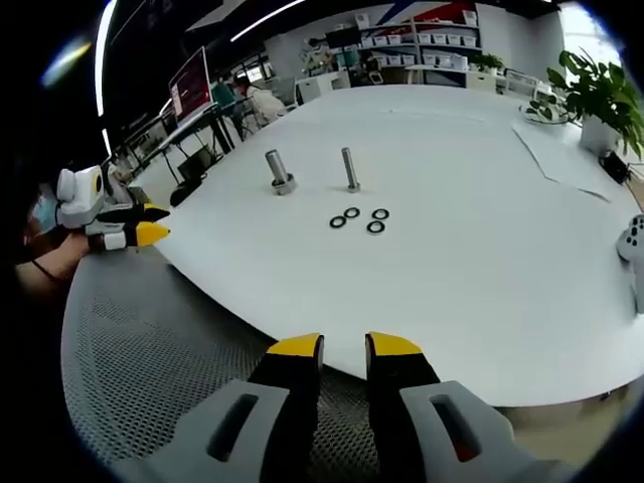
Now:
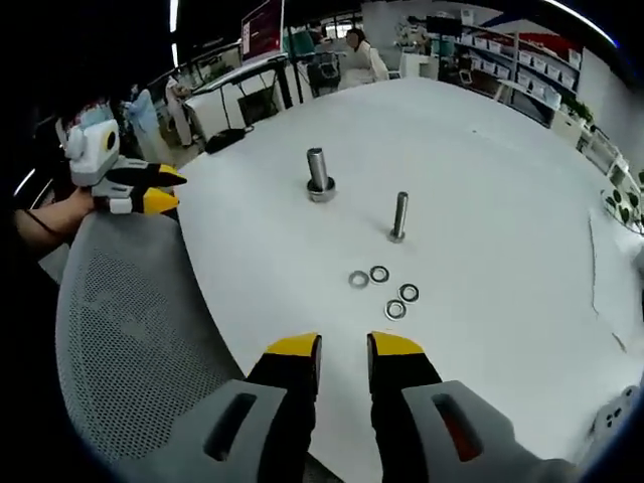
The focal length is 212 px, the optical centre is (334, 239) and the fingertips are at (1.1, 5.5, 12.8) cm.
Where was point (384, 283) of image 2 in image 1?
[358, 216]
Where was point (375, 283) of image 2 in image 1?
[351, 218]
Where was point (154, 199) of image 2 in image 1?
[147, 230]
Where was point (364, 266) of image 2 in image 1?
[338, 213]
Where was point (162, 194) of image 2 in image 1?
[153, 225]
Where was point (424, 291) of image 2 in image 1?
[391, 209]
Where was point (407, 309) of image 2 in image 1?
[384, 224]
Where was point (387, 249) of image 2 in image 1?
[351, 197]
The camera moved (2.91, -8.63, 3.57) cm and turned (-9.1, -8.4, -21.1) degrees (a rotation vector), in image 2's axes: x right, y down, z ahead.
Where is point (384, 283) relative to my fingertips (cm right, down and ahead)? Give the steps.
In image 1: (358, 216)
Lens distortion: small
Corrected for the turn = (358, 216) rotated by (9.1, 8.4, 21.1) degrees = (404, 197)
Disparity in y = 197 - 283 = -86 px
Pixels from centre = 197 - 239 = -42 px
Depth = (focal length * move down - pixels from centre * move ahead) / disparity = (212 * (-8.63) - (-42) * 3.57) / (-86) = (-1829.56 - (-149.94)) / (-86) = -1679.62 / (-86) = 19.5 cm
Right of the camera ≈ 4.8 cm
Down from the camera ≈ 4.1 cm
Offset = (right, down, depth) - fingertips = (4.8, 4.1, 19.5) - (1.1, 5.5, 12.8) = (3.7, -1.4, 6.7) cm
If I closed now, would that point be between the fingertips? no
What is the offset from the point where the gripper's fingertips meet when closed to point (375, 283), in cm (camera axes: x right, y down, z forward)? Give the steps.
In image 1: (351, 218)
Lens distortion: small
Corrected for the turn = (351, 218) rotated by (9.1, 8.4, 21.1) degrees = (396, 197)
Disparity in y = 197 - 283 = -86 px
Pixels from centre = 197 - 239 = -42 px
Depth = (focal length * move down - pixels from centre * move ahead) / disparity = (212 * (-8.63) - (-42) * 3.57) / (-86) = (-1829.56 - (-149.94)) / (-86) = -1679.62 / (-86) = 19.5 cm
Right of the camera = (x - centre x) * depth / focal length = (375 - 334) * 19.5 / 212 = 3.8 cm
Down from the camera = (y - centre y) * depth / focal length = (283 - 239) * 19.5 / 212 = 4.0 cm
Offset = (right, down, depth) - fingertips = (3.8, 4.0, 19.5) - (1.1, 5.5, 12.8) = (2.7, -1.5, 6.7) cm
If I closed now, would that point be between the fingertips? no
